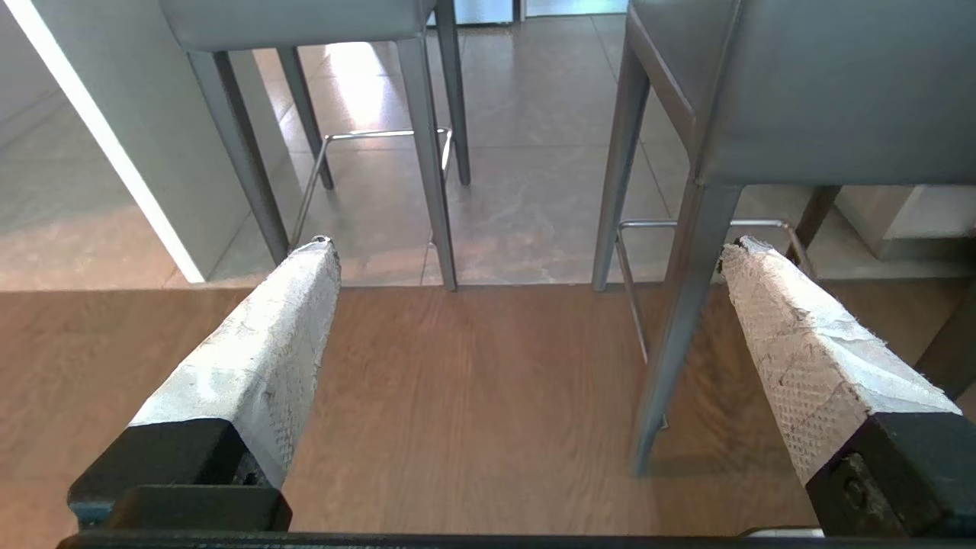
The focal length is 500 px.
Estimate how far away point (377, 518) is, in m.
0.74
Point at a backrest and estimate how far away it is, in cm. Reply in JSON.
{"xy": [218, 25], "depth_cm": 68.7}
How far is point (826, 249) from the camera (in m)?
1.10
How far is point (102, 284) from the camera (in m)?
1.12
